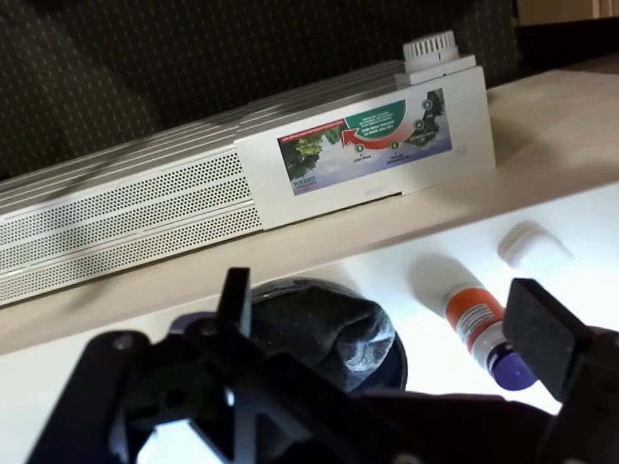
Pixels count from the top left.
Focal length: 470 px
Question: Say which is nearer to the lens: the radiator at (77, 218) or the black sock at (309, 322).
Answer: The black sock.

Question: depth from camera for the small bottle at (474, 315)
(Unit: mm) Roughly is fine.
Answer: 414mm.

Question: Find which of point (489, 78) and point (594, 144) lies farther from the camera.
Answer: Point (489, 78).

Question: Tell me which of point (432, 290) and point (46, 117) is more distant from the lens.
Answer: Point (46, 117).

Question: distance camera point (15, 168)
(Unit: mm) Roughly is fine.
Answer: 1165mm.

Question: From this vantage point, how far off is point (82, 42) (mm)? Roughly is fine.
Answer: 1078mm.

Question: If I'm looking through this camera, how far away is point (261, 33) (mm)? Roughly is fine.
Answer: 1094mm.

